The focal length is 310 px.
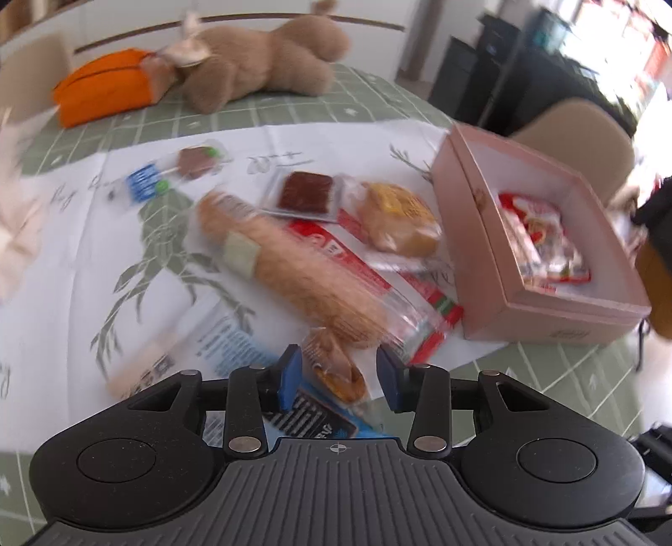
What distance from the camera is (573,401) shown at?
19.0cm

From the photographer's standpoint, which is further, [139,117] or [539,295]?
[139,117]

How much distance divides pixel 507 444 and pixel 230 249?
0.608ft

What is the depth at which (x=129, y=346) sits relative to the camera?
162 mm

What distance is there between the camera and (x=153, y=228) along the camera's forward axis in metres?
0.214

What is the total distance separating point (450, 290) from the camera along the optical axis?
0.738 ft

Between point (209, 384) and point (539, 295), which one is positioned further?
point (539, 295)

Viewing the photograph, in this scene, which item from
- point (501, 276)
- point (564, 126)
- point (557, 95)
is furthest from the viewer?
point (557, 95)

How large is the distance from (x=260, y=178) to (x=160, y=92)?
0.784 ft

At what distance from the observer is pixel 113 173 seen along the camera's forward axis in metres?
0.241

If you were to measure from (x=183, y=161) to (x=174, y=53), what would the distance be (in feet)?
0.466

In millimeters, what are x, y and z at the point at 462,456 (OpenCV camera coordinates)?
(26, 37, 53)

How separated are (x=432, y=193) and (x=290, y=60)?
0.242 meters

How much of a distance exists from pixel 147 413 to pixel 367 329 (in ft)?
0.399

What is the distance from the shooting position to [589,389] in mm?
198

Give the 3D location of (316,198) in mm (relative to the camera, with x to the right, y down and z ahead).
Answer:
(-15, -63, 250)

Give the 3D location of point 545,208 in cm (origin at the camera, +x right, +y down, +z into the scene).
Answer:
(24.4, -7.8, 29.8)

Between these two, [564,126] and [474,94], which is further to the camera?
[474,94]

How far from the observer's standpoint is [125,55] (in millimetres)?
261

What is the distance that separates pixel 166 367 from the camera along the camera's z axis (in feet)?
0.529

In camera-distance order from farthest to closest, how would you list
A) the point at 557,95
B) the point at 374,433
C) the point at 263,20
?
the point at 557,95 → the point at 263,20 → the point at 374,433

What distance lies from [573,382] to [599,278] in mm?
132

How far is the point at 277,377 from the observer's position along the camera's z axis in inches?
3.88
